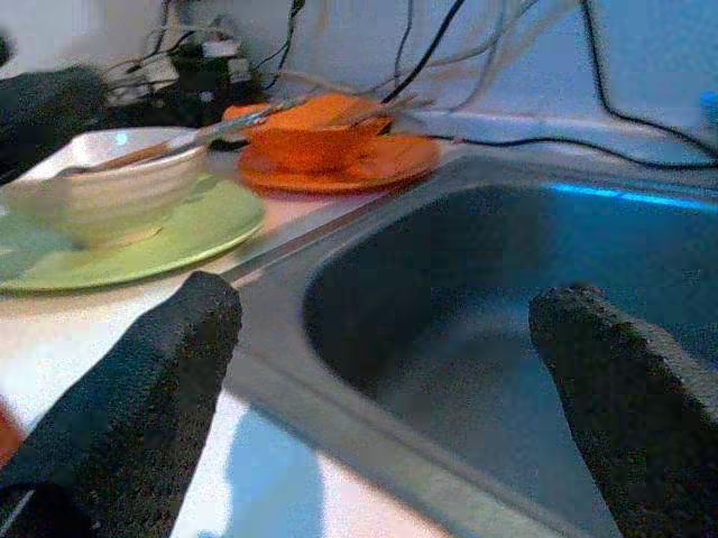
70 centimetres — is the surface at <98, 231> closer than that to the camera? True or false? -> True.
Quick one: the surface at <668, 369> or the surface at <315, 473>, which is farther out from the camera? Tell me briefly. -> I think the surface at <315, 473>.
Which object, the surface at <497, 404> or the surface at <190, 103>, has more distance to the camera? Tell me briefly. -> The surface at <190, 103> is further away.
The surface at <465, 470> is how far from the camera? No need to be exact. Tell me briefly. -> Maybe 16 centimetres.
